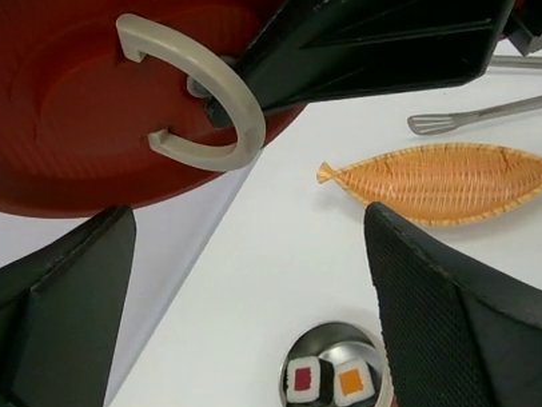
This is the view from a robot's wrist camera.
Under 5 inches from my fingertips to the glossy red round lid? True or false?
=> True
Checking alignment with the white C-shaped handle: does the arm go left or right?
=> Left
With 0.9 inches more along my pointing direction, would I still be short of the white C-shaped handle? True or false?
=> False
